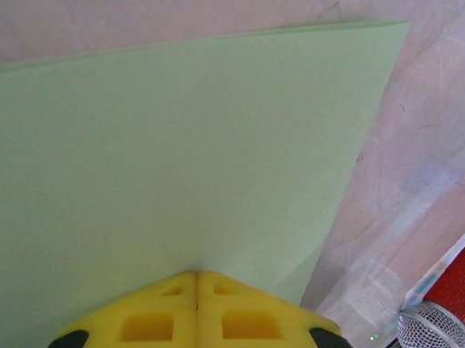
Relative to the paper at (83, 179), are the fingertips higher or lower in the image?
lower
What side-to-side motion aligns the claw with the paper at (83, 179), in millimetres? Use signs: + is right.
-19
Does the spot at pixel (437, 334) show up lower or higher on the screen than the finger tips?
lower
